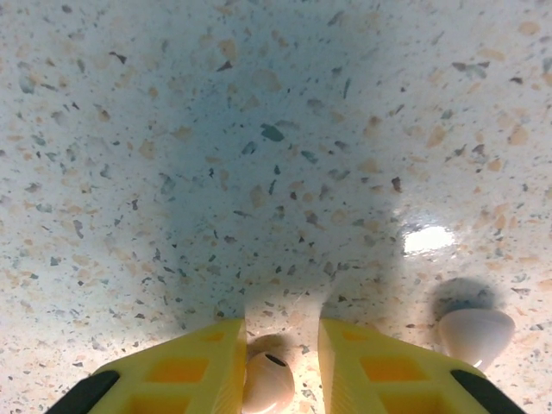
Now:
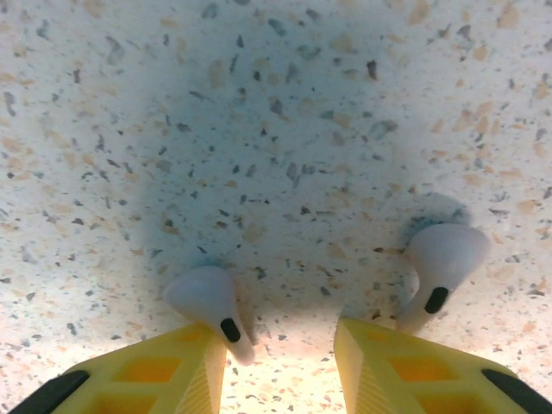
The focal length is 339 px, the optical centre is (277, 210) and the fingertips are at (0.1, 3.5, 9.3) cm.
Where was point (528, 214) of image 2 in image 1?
[548, 290]
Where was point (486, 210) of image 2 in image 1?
[508, 289]
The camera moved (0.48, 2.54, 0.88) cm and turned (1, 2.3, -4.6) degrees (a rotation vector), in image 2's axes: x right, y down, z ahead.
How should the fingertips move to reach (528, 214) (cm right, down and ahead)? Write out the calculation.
Same point in image 1: (548, 290)
Lens distortion: small
With the camera's turn undone = (548, 290) rotated by (-1, -2.3, 4.6) degrees = (520, 314)
Disparity in y = 314 - 214 = 100 px
Pixels from centre = 314 - 210 = 104 px
Depth = (focal length × move down - pixels from centre × move ahead) / disparity = (339 × 2.54 - 104 × 0.88) / 100 = (861.06 - 91.52) / 100 = 769.54 / 100 = 7.7 cm
Right of the camera = (x - centre x) × depth / focal length = (528 - 277) × 7.7 / 339 = 5.7 cm
Down from the camera = (y - centre y) × depth / focal length = (214 - 210) × 7.7 / 339 = 0.1 cm
Offset = (right, down, depth) - fingertips = (5.7, 0.1, 7.7) - (0.1, 3.5, 9.3) = (5.6, -3.4, -1.6) cm
Would the fingertips close on that exact spot? no
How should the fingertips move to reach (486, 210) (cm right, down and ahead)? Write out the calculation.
Same point in image 1: (508, 289)
Lens distortion: small
With the camera's turn undone = (508, 289) rotated by (-1, -2.3, 4.6) degrees = (483, 311)
Disparity in y = 311 - 210 = 101 px
Pixels from centre = 311 - 210 = 101 px
Depth = (focal length × move down - pixels from centre × move ahead) / disparity = (339 × 2.54 - 101 × 0.88) / 101 = (861.06 - 88.88) / 101 = 772.18 / 101 = 7.6 cm
Right of the camera = (x - centre x) × depth / focal length = (486 - 277) × 7.6 / 339 = 4.7 cm
Down from the camera = (y - centre y) × depth / focal length = (210 - 210) × 7.6 / 339 = 0.0 cm
Offset = (right, down, depth) - fingertips = (4.7, 0.0, 7.6) - (0.1, 3.5, 9.3) = (4.6, -3.5, -1.7) cm
Would the fingertips close on that exact spot? no
